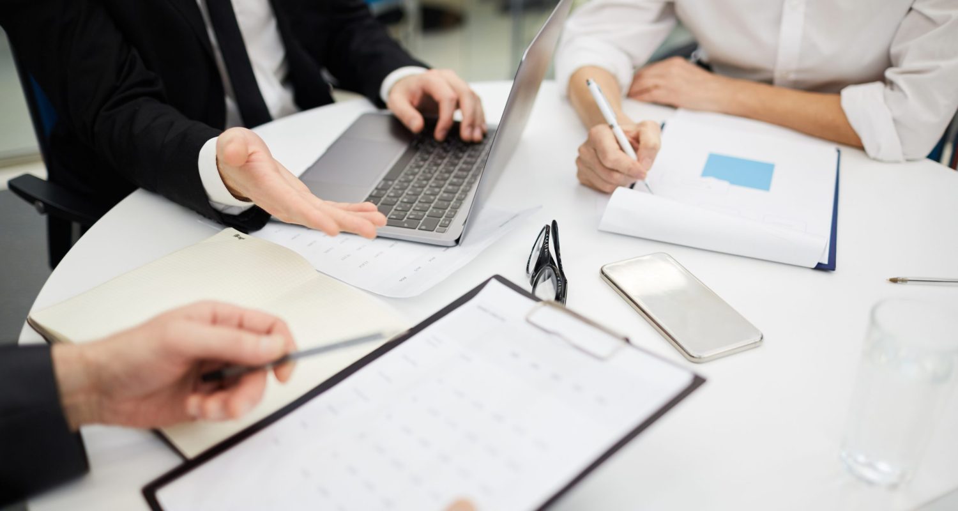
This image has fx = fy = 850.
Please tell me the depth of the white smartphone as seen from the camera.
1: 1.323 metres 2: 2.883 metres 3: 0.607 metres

3

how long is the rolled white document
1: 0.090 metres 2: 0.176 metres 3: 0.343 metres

2

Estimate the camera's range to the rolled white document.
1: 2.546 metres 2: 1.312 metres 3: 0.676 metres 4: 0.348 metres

3

